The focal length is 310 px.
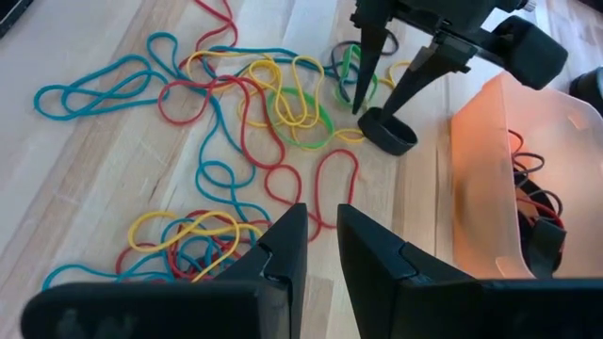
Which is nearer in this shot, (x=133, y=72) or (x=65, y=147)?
(x=65, y=147)

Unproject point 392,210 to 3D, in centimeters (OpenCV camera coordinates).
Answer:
(7.9, 3.7, 26.3)

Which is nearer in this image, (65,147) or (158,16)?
(65,147)

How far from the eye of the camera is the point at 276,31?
29.2 centimetres

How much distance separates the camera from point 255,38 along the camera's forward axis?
0.28 metres

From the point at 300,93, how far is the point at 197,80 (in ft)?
0.28

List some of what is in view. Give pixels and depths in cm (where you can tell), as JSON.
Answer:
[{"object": "rubber bands", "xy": [244, 111]}, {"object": "bin", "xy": [495, 178], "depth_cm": 24.2}]

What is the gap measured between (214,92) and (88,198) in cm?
11.7

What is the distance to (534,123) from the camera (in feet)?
1.06

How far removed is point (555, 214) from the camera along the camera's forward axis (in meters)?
0.29

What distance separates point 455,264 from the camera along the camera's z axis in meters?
0.26

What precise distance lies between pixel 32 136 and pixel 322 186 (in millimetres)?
203

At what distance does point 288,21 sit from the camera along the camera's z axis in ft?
0.99

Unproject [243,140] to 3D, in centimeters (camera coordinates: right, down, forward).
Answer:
(-4.4, -2.1, 23.9)

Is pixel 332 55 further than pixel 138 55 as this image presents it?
Yes

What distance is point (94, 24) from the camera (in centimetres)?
23.8

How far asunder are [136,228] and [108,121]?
79 millimetres

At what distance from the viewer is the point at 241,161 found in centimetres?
23.6
